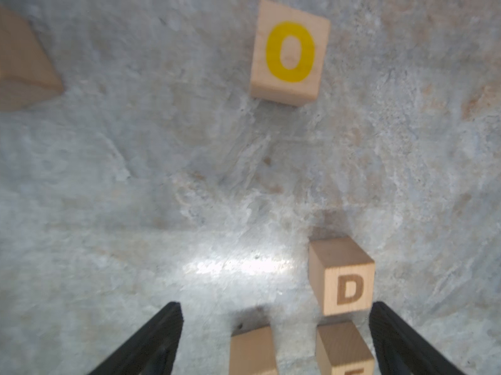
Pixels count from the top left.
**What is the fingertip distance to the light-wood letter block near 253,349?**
6.6 cm.

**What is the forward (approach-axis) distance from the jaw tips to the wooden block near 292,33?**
4.0 cm.

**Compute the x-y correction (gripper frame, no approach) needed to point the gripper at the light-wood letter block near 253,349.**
1.6 cm left / 6.2 cm down.

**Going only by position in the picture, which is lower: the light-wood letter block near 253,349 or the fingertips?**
The light-wood letter block near 253,349.

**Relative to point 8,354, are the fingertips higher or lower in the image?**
Higher.

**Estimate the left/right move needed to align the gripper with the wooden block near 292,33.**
0.6 cm right.

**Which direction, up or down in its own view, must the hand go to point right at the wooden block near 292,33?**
Up.

